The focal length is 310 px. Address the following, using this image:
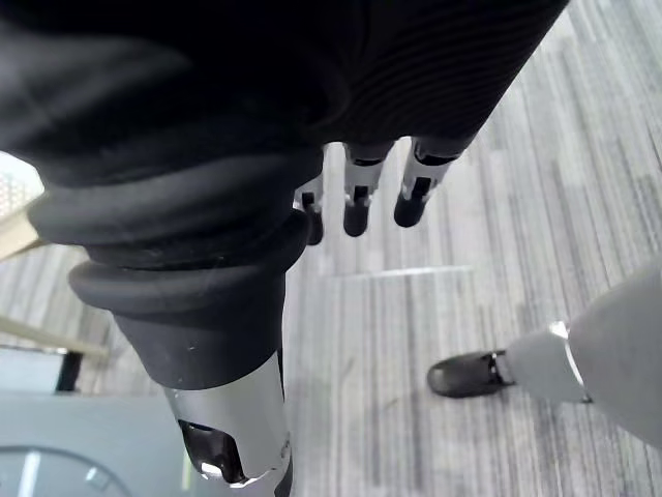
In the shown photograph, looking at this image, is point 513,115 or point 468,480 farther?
point 513,115

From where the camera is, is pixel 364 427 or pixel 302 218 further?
pixel 364 427

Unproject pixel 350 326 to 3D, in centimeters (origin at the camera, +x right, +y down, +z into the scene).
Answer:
(5.6, 13.4, 65.0)

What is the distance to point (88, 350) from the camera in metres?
0.81

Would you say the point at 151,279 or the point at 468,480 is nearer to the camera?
the point at 151,279

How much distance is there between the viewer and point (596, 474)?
0.48 metres

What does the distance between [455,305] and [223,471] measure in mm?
604

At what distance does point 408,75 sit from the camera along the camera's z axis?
0.201 ft

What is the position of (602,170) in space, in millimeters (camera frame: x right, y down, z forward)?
(572, -189, 634)

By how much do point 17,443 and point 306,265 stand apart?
1.736ft

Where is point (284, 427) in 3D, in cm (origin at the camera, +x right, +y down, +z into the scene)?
(-1.1, 4.6, 8.8)

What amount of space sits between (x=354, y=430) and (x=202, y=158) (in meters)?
0.64

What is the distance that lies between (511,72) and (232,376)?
97 millimetres

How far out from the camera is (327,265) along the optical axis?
711 millimetres

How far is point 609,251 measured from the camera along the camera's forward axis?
0.58 metres

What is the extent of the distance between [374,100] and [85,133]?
0.06 meters

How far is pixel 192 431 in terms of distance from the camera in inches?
3.02

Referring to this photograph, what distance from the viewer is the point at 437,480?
52.9 centimetres

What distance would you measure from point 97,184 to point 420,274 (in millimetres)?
648

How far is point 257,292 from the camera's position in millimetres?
61

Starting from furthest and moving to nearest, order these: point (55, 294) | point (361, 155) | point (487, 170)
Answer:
point (55, 294) → point (487, 170) → point (361, 155)

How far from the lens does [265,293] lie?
6.4 centimetres

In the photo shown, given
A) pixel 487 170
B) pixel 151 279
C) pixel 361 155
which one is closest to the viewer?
pixel 151 279
